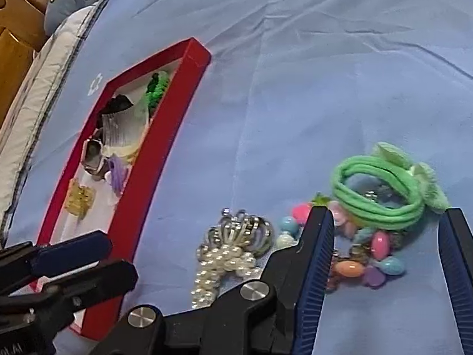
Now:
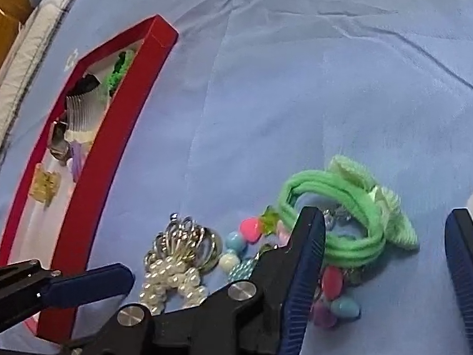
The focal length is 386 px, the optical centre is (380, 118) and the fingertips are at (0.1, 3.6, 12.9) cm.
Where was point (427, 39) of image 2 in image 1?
[445, 49]
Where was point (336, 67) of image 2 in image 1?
[368, 77]
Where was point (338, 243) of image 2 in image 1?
[384, 211]
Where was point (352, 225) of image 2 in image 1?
[393, 200]
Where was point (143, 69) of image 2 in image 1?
[181, 87]
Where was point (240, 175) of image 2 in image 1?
[288, 170]
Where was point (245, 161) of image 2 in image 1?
[289, 160]
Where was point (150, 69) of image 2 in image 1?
[187, 87]
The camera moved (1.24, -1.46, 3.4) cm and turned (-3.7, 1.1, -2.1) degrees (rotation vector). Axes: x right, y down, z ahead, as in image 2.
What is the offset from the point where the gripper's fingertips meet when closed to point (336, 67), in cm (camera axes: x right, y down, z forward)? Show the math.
In image 1: (368, 77)
Lens distortion: small
Without the rotation = (368, 77) rotated by (3.7, -1.1, 2.1) degrees = (362, 51)
Disparity in x = 362 - 336 = 26 px
Pixels from centre = 362 - 380 = -18 px
Depth = (focal length · move right - pixels from centre · move ahead) / disparity = (386 · 1.24 - (-18) · 3.4) / 26 = (478.64 - (-61.2)) / 26 = 539.84 / 26 = 20.8 cm
Right of the camera = (x - centre x) · depth / focal length = (336 - 380) · 20.8 / 386 = -2.4 cm
Down from the camera = (y - centre y) · depth / focal length = (67 - 118) · 20.8 / 386 = -2.7 cm
Offset = (right, down, depth) - fingertips = (-2.4, -2.7, 20.8) - (0.1, 3.6, 12.9) = (-2.5, -6.3, 7.9) cm
Between the fingers? no
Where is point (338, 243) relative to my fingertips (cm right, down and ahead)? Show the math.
In image 1: (384, 211)
Lens distortion: small
Without the rotation = (384, 211) rotated by (3.7, -1.1, 2.1) degrees = (374, 185)
Disparity in y = 185 - 243 = -58 px
Pixels from centre = 185 - 118 = 67 px
Depth = (focal length · move down - pixels from centre · move ahead) / disparity = (386 · (-1.46) - 67 · 3.4) / (-58) = (-563.56 - 227.8) / (-58) = -791.36 / (-58) = 13.6 cm
Right of the camera ≈ -1.6 cm
Down from the camera ≈ 4.6 cm
Offset = (right, down, depth) - fingertips = (-1.6, 4.6, 13.6) - (0.1, 3.6, 12.9) = (-1.7, 1.0, 0.7) cm
Between the fingers? maybe
